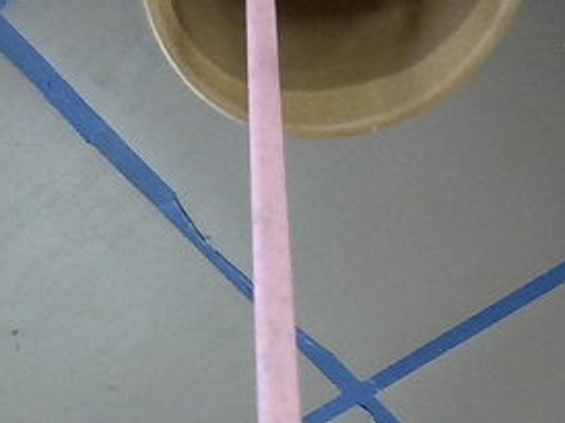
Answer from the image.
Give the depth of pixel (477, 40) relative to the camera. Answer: Its depth is about 216 mm.
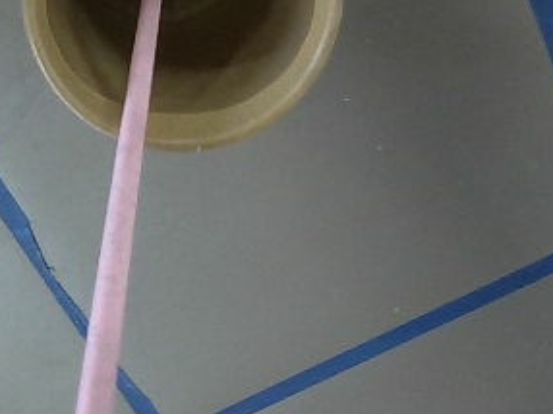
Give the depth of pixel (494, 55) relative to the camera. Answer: Its depth is about 387 mm.
